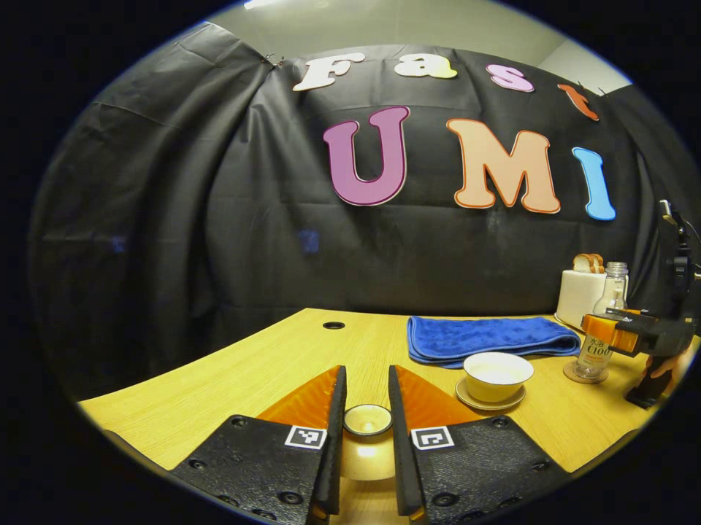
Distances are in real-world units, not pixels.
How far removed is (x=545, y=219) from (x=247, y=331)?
0.962 m

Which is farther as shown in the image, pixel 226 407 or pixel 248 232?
pixel 248 232

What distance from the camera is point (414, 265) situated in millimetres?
612

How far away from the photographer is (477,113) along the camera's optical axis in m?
0.506

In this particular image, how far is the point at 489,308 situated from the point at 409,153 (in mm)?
547

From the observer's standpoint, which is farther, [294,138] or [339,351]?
[294,138]

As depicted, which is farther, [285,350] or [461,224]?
[461,224]

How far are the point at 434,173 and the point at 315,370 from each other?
58.8 centimetres

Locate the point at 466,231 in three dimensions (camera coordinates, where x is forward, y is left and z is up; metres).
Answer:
(0.554, -0.304, 0.095)

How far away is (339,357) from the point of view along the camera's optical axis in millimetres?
362

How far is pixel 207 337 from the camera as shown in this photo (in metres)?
0.570

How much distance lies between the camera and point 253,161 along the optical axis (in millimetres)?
639

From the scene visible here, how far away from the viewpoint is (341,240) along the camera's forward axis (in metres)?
0.664

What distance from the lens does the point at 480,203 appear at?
515 mm

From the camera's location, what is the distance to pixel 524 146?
1.519 feet

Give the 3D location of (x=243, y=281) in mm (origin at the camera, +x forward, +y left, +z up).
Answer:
(629, 313, -59)

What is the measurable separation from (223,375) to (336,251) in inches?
19.19
